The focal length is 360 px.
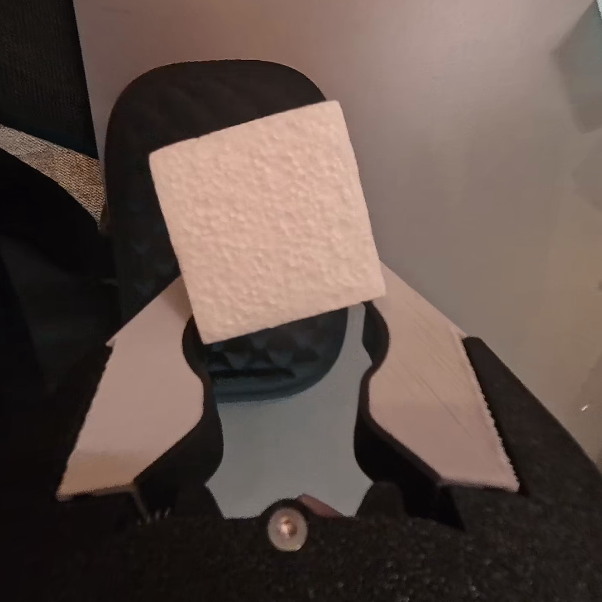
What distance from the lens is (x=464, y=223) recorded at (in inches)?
8.68

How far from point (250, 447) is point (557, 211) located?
0.775 feet

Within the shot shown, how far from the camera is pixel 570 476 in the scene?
65mm

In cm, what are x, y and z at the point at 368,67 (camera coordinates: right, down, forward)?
(3.8, -13.2, 20.5)

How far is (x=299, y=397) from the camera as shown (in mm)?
225

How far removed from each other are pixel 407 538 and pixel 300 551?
0.015 meters

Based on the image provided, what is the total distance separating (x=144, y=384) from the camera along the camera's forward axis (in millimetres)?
78

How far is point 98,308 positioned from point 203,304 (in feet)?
0.525

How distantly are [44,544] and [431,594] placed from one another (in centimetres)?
5.4

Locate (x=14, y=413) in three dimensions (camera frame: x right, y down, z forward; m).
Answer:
(-0.138, 0.054, 0.172)

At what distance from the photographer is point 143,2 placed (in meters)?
0.191

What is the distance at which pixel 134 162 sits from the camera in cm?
18.3

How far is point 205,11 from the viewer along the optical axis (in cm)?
19.4

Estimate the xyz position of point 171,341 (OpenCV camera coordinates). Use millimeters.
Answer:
(-33, 10, 91)

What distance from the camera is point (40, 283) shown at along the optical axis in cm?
19.6

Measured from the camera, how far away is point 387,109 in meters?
0.209
